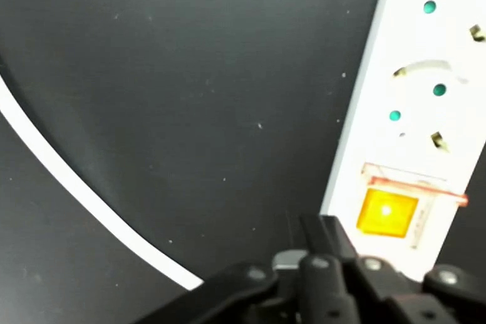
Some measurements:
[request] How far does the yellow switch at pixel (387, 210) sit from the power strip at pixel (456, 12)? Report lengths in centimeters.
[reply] 7.9 centimeters
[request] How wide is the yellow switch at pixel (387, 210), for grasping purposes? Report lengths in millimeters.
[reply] 21 millimeters
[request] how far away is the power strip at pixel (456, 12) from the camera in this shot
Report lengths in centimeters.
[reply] 17.0 centimeters
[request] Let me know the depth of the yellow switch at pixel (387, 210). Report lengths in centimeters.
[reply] 19.1 centimeters
